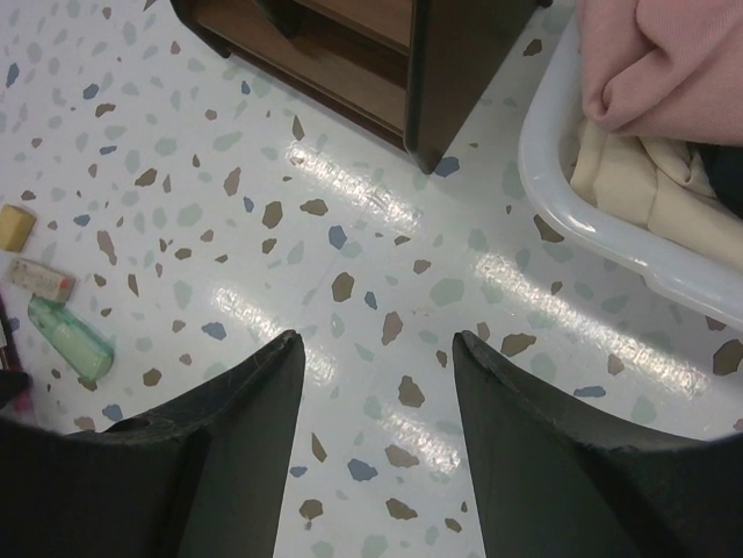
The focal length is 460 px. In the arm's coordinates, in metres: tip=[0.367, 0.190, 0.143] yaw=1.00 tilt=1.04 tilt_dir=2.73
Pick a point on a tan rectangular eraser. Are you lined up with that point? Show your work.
Tan rectangular eraser: at (16, 221)
Spot straight below the gripper: (435, 345)
Offset right in the picture ≈ -0.325 m
Offset up in the picture ≈ 0.098 m
Picture right, in the arm's axes = (cos(yaw), sin(yaw)) = (cos(1.00), sin(1.00)) = (0.540, 0.841)
Picture up, in the arm's axes = (-sin(yaw), cos(yaw)) = (-0.841, 0.540)
Move = offset right × picture right + offset up × picture up = -0.325 × (0.540, 0.841) + 0.098 × (-0.841, 0.540) = (-0.258, -0.220) m
Target = tip + move = (0.367, 0.190) + (-0.258, -0.220) = (0.109, -0.030) m
Length of the move = √((-0.258)² + (-0.220)²) = 0.339 m
Lined up (within 0.02 m)? 0.339 ≥ 0.02, so no
